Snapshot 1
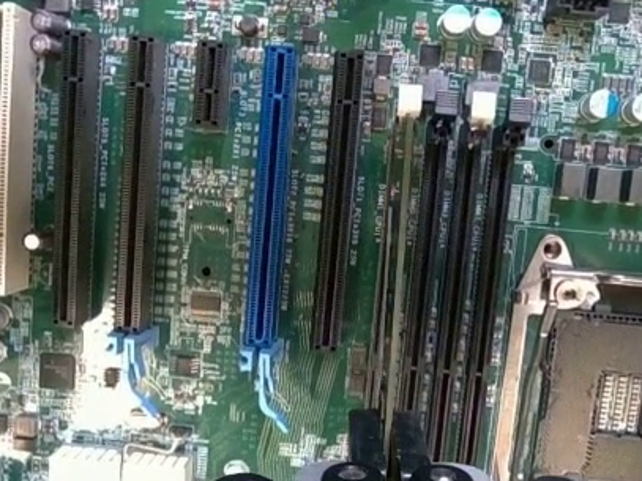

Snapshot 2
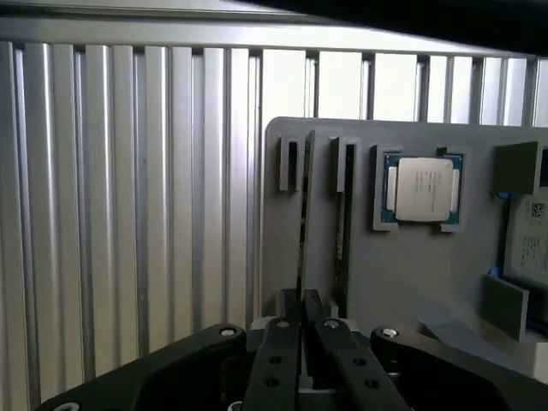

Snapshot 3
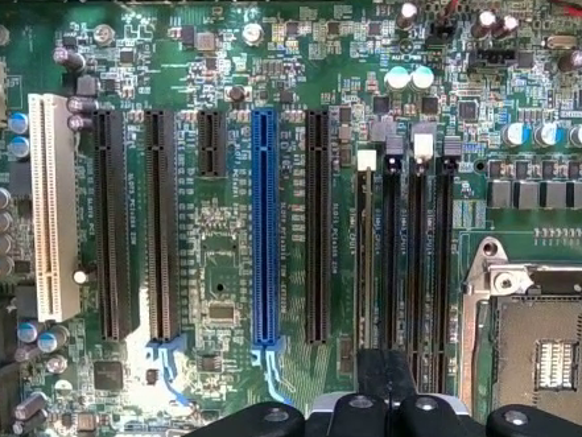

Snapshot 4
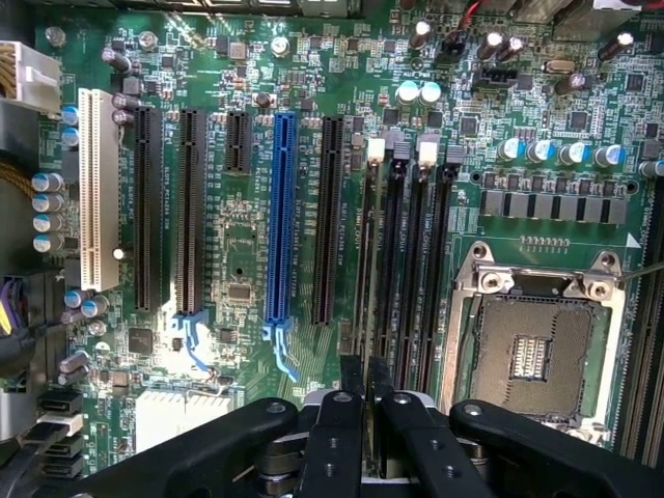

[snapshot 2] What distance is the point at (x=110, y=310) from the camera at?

9.5 inches.

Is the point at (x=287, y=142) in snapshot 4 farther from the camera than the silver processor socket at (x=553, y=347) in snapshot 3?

No.

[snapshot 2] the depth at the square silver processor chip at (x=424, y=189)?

8.7 inches.

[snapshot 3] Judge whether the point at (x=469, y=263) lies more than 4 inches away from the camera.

Yes.

